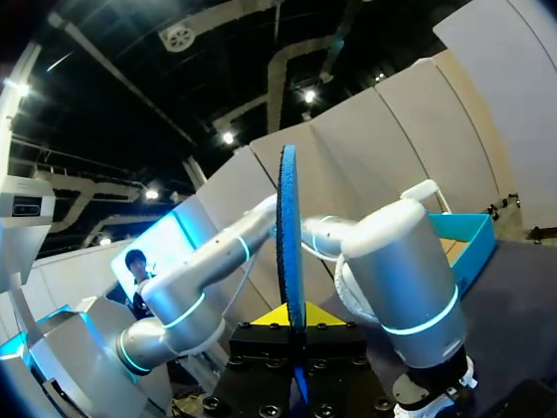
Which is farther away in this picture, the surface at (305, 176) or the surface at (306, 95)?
The surface at (306, 95)
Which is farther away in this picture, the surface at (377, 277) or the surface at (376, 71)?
The surface at (376, 71)
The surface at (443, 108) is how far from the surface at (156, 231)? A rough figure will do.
~3.2 m
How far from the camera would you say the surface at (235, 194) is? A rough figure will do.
~1.9 m
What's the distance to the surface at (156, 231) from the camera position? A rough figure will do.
~1.8 m
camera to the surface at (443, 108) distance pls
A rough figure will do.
~1.5 m
